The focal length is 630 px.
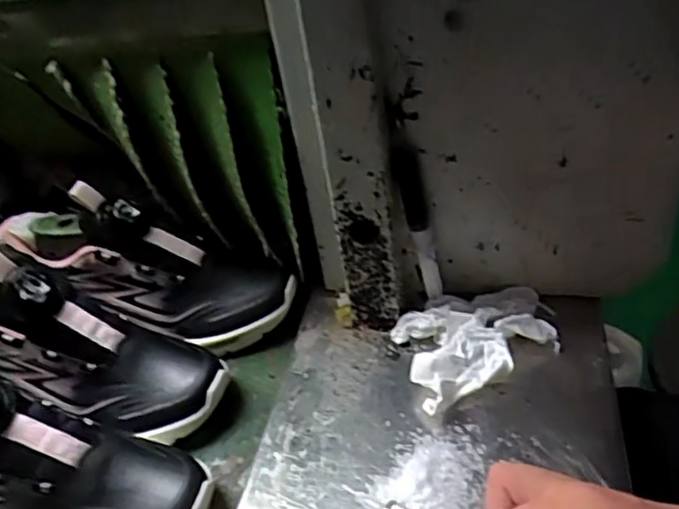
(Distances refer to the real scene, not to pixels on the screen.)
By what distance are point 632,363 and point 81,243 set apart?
86.6 cm

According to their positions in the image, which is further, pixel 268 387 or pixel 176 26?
pixel 268 387

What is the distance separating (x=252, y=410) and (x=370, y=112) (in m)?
0.251

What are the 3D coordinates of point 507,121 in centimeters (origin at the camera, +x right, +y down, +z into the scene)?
(11.1, -8.7, 41.4)

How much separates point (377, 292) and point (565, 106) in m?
0.186

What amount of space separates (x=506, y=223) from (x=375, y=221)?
100 millimetres

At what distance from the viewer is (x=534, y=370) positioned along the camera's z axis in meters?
0.448

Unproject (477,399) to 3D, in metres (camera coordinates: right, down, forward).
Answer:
(0.095, 0.099, 0.434)

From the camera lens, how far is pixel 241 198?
1.625ft

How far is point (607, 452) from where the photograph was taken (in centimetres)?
39.8

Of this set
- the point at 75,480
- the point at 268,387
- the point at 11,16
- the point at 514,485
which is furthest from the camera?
the point at 268,387

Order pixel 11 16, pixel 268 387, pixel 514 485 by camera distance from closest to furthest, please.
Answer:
pixel 514 485, pixel 11 16, pixel 268 387

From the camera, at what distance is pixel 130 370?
48.0 centimetres

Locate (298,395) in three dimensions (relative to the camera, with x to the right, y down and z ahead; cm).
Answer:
(-2.9, 10.3, 46.2)

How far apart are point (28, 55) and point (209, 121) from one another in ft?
0.448

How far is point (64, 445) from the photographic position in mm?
398

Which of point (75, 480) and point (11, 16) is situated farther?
point (11, 16)

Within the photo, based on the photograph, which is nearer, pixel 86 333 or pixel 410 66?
pixel 410 66

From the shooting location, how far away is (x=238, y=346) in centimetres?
53.6

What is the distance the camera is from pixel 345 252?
18.22 inches

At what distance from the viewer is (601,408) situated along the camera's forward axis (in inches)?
16.46

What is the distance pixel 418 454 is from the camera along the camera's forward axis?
0.404m

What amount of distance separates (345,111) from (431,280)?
0.157 m
